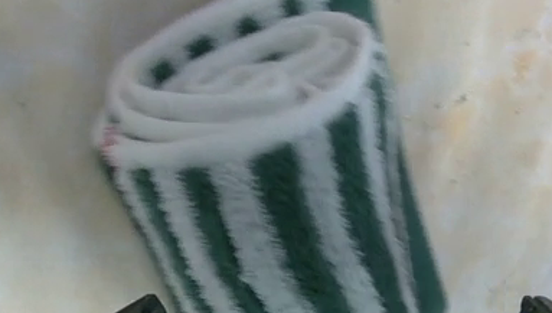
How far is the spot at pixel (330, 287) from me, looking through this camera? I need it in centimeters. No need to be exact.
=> 16 centimeters
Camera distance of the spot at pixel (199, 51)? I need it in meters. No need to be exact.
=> 0.16 meters
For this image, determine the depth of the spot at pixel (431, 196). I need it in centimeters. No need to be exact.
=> 27 centimeters
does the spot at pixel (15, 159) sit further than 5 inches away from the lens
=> yes
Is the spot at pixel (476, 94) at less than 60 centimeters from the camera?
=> yes
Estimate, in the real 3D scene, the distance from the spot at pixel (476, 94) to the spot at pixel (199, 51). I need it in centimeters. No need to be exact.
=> 15 centimeters
